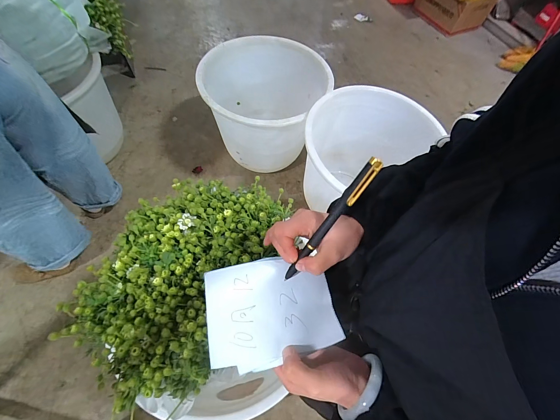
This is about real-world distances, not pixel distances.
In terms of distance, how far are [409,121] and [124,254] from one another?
1368 millimetres

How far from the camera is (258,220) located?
0.595m

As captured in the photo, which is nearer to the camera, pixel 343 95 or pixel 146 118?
pixel 343 95

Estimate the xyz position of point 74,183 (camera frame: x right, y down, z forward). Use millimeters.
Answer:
(-914, -120, 1159)

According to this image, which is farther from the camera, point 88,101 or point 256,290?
point 88,101

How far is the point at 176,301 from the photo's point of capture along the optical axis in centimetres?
47.9

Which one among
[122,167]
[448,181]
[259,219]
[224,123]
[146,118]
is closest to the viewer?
[448,181]

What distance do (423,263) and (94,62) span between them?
1.778 meters

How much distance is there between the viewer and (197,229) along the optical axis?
1.885 ft

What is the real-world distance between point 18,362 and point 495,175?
1.746m

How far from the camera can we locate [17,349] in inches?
45.37

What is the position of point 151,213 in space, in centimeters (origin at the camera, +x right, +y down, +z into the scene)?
(-29.4, 0.8, 59.6)

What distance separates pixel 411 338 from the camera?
8.04 inches

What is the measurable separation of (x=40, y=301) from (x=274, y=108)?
62.92 inches

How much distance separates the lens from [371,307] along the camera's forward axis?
27.0cm

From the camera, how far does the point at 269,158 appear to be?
53.55 inches

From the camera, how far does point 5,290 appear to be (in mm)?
1277

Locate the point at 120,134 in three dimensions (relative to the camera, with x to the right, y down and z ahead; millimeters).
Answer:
(-1003, -477, 1641)

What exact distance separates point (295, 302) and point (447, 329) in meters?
0.150

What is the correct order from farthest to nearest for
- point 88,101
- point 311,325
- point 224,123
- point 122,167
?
point 122,167, point 88,101, point 224,123, point 311,325

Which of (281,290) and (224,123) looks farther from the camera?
(224,123)

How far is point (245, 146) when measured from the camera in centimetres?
128.1

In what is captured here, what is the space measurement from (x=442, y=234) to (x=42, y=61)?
1.720m
